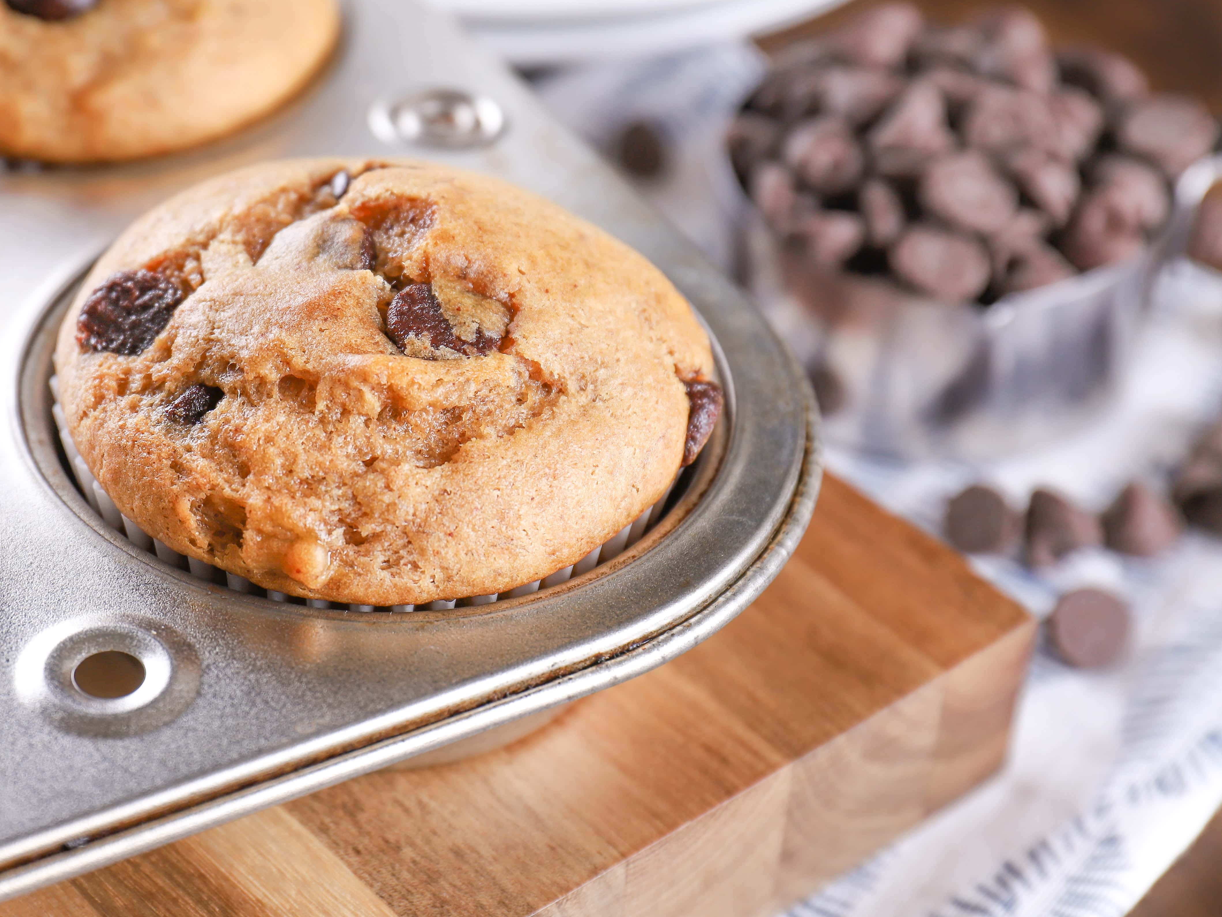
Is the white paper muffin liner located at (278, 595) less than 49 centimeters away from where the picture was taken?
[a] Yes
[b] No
a

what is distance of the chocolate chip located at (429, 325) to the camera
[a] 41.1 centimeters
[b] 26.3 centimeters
b

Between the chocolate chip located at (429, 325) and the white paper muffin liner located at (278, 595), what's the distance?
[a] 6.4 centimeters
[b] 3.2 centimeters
b

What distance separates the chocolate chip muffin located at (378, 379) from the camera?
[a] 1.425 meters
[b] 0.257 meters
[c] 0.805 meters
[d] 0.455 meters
b

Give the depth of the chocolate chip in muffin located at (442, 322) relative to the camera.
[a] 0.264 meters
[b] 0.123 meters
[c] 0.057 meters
a

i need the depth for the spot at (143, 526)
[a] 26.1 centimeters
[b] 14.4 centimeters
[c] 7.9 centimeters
a

